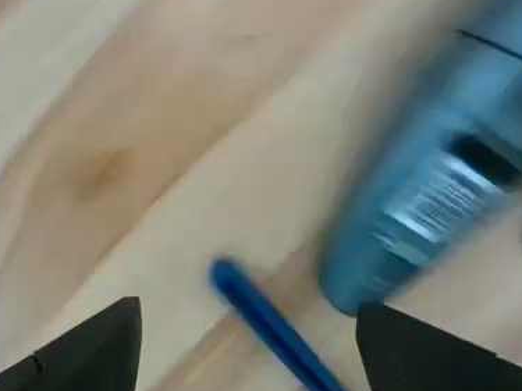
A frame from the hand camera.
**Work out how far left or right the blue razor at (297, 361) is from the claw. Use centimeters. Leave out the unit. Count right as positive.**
+3.5

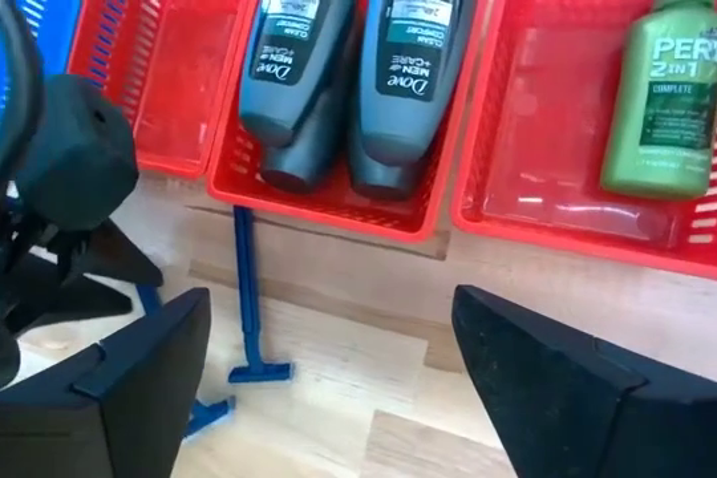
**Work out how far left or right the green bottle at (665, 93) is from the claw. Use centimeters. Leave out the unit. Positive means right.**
+15.3

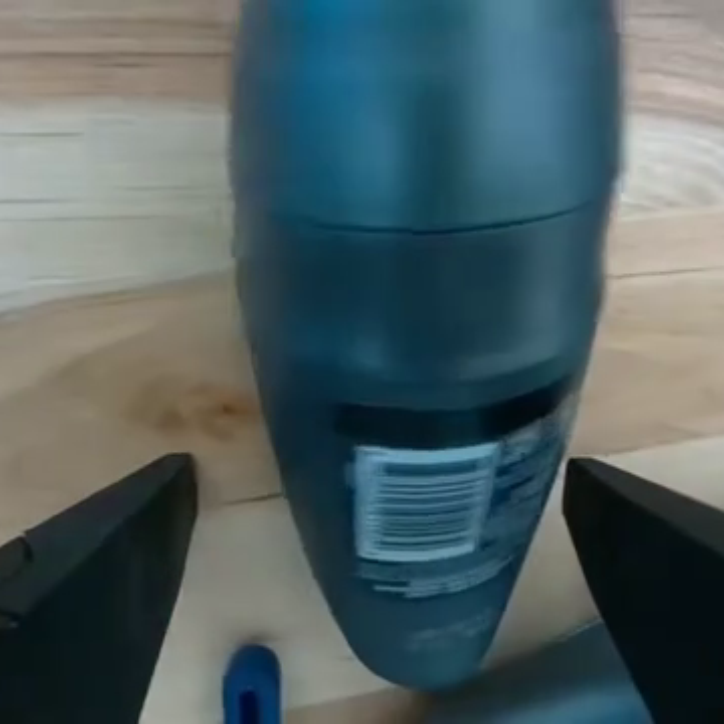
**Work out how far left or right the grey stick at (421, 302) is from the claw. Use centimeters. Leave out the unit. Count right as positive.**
+0.1

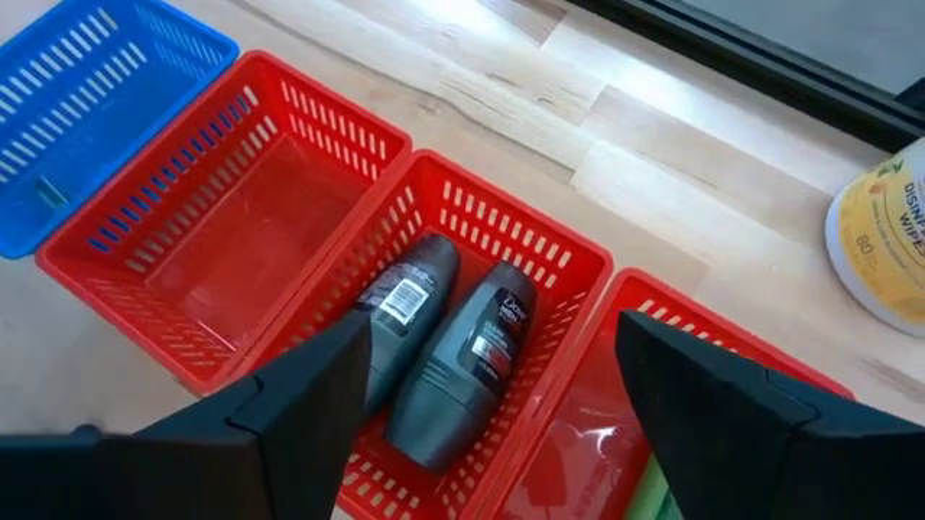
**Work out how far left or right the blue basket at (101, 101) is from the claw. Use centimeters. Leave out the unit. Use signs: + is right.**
-24.3

